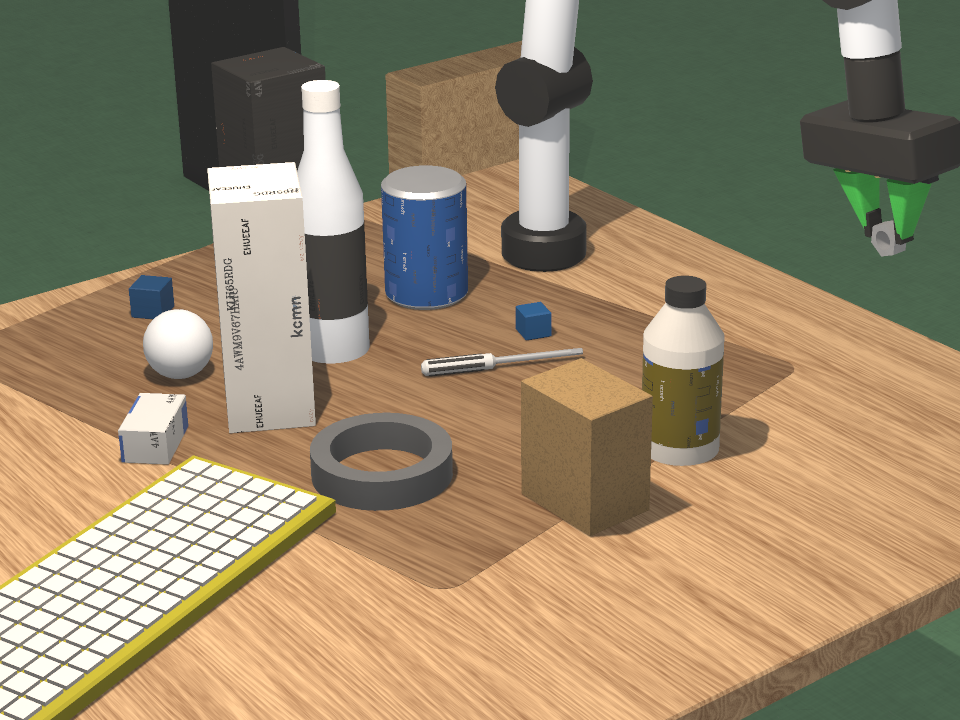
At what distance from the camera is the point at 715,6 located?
5012 millimetres

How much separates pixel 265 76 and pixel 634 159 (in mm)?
2438

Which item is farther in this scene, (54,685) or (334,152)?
(334,152)

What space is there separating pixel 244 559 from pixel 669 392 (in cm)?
33.8

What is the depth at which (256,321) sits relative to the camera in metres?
1.48

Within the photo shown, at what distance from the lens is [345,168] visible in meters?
1.57

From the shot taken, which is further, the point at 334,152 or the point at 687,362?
the point at 334,152

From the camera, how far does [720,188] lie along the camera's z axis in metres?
3.88

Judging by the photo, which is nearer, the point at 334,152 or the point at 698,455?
the point at 698,455

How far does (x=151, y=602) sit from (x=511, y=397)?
0.40 meters

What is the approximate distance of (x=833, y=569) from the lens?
1.33 metres

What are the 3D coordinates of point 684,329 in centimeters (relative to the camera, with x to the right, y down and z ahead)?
(14.9, -2.2, 142.4)

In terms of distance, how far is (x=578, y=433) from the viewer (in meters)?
1.35

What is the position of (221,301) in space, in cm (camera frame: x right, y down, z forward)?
(-19.4, -4.4, 146.8)

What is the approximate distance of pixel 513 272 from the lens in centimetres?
178.7

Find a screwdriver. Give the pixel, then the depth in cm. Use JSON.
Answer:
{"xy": [484, 361], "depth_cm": 160.3}

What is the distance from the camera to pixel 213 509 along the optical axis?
1.38 meters

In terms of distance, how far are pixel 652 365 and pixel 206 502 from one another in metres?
0.34
